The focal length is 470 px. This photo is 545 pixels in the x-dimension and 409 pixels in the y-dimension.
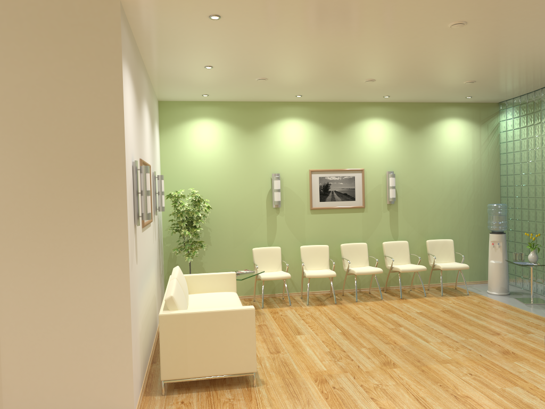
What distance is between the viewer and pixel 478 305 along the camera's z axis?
23.5ft

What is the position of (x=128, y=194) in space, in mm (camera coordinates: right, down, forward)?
(-1173, -85, 3844)

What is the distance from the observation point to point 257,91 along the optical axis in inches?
284

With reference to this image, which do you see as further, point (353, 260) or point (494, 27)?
point (353, 260)

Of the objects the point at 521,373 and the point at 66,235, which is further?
the point at 521,373

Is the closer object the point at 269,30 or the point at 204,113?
the point at 269,30

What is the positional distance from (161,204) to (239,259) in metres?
2.23

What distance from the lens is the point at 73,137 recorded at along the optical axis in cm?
367

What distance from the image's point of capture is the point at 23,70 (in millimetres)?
3600

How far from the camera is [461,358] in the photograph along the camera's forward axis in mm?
4996

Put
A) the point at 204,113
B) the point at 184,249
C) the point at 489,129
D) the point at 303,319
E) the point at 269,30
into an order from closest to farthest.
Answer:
the point at 269,30 < the point at 303,319 < the point at 184,249 < the point at 204,113 < the point at 489,129

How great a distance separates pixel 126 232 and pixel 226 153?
14.3 ft

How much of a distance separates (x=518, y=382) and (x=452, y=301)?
319 centimetres

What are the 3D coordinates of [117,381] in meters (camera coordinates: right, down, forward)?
(-1.24, 1.41, 3.76)

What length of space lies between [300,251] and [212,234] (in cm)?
153

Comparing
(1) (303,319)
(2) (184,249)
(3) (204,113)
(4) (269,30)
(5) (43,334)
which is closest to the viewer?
(5) (43,334)

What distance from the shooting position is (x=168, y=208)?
7.81 meters

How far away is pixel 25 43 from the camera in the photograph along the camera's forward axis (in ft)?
11.8

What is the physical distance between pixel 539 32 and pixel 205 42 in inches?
134

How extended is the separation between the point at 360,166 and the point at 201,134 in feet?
9.22

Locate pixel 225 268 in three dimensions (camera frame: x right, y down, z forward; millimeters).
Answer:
(-797, 1077, 7990)

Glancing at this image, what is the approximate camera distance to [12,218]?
3612 mm

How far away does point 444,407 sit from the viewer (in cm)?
390
